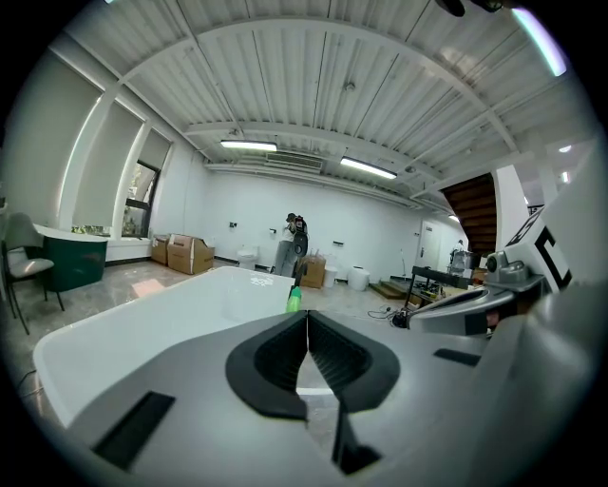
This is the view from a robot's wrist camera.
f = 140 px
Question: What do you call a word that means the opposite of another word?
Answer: It is called an antonym.

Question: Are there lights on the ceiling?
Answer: Yes, there are long bright lights on the ceiling.

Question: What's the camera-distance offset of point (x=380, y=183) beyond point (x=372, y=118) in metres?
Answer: It's 1.77 m deeper.

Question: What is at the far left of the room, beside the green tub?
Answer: It is a chair with thin dark legs.

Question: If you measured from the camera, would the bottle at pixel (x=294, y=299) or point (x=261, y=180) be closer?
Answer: The bottle at pixel (x=294, y=299), I think.

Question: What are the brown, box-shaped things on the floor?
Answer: They look like cardboard boxes.

